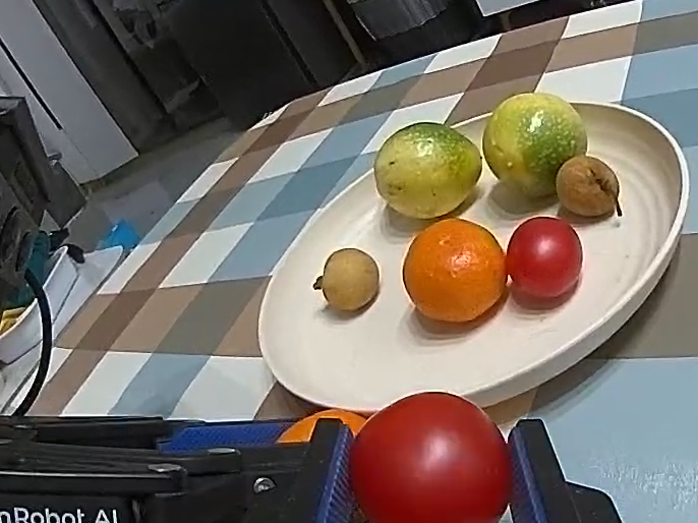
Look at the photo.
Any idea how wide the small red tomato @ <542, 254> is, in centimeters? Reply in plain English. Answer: Measured across, the small red tomato @ <542, 254> comes to 2.9 centimeters.
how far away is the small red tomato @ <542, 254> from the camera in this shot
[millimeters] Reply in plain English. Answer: From the viewpoint of this photo, the small red tomato @ <542, 254> is 228 millimeters away.
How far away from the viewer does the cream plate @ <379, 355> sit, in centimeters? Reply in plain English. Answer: The cream plate @ <379, 355> appears at a camera distance of 26.2 centimeters.
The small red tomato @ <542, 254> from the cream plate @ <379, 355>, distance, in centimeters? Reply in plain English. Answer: The real-world distance between the small red tomato @ <542, 254> and the cream plate @ <379, 355> is approximately 8.2 centimeters.
